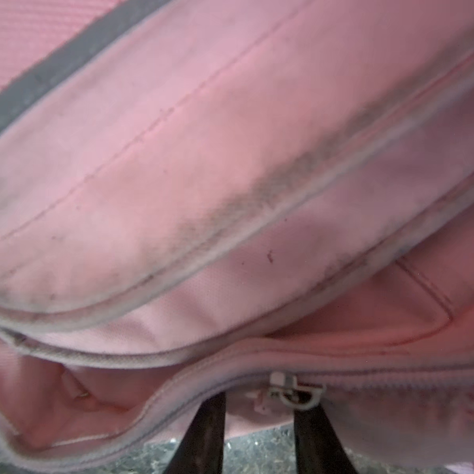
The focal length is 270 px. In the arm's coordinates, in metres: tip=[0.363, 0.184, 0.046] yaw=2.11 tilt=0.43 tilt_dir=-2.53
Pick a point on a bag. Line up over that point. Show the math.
Bag: at (158, 226)
Spot straight below the gripper: (254, 397)
Offset right in the picture ≈ -0.025 m
Offset up in the picture ≈ 0.056 m
Picture right, in the arm's axes = (cos(yaw), sin(yaw)) = (cos(2.11), sin(2.11)) = (-0.513, 0.858)
Picture up, in the arm's axes = (-sin(yaw), cos(yaw)) = (-0.858, -0.513)
Move = offset right · picture right + offset up · picture up = -0.025 · (-0.513, 0.858) + 0.056 · (-0.858, -0.513) = (-0.035, -0.050) m
Target = tip + move = (0.363, 0.184) + (-0.035, -0.050) = (0.328, 0.134) m
Distance to move = √((-0.035)² + (-0.050)²) = 0.061 m
Lined up already (within 0.02 m)? 0.061 ≥ 0.02, so no
